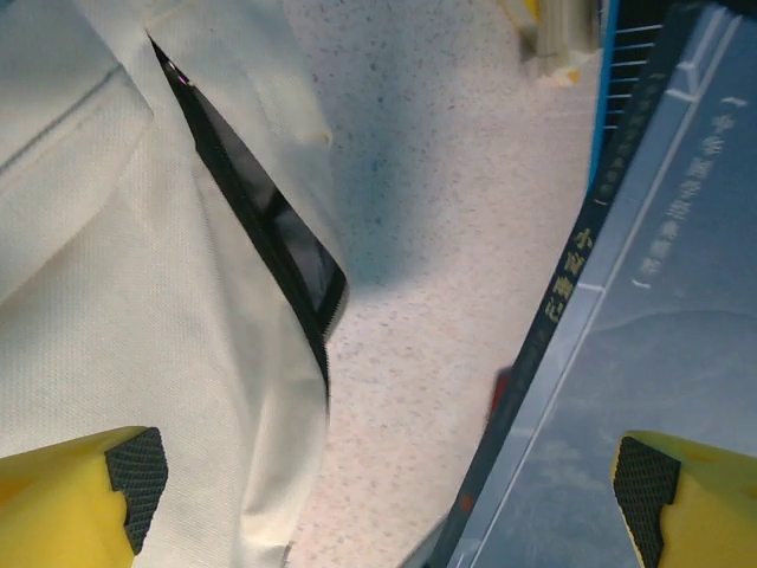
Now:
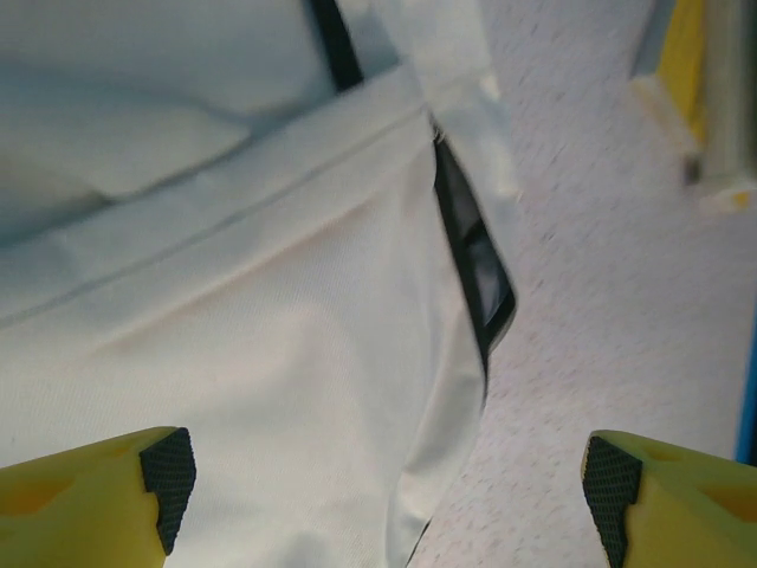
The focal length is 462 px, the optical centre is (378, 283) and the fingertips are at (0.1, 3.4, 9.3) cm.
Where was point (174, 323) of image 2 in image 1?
out of view
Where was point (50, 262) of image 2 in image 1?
out of view
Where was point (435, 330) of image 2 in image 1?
[251, 342]
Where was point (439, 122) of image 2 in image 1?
[176, 65]
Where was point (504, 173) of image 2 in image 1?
[304, 113]
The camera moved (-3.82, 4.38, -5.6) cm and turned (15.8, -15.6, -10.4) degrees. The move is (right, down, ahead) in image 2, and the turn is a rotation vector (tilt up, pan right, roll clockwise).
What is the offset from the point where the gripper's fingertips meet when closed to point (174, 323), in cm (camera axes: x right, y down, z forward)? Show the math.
In image 1: out of view, so can't triangulate
Estimated depth ≈ 14.6 cm
Right of the camera = (x - centre x) * depth / focal length = (174 - 378) * 14.6 / 462 = -6.4 cm
Down from the camera = (y - centre y) * depth / focal length = (323 - 283) * 14.6 / 462 = 1.3 cm
Offset = (right, down, depth) - fingertips = (-6.4, 1.3, 14.6) - (0.1, 3.4, 9.3) = (-6.5, -2.1, 5.3) cm
Would the fingertips close on that exact spot? no
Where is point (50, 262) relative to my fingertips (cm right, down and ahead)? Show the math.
In image 1: out of view, so can't triangulate
Estimated depth ≈ 13.0 cm
Right of the camera ≈ -9.4 cm
Down from the camera ≈ -0.6 cm
Offset = (right, down, depth) - fingertips = (-9.4, -0.6, 13.0) - (0.1, 3.4, 9.3) = (-9.5, -4.0, 3.7) cm
Would the fingertips close on that exact spot? no
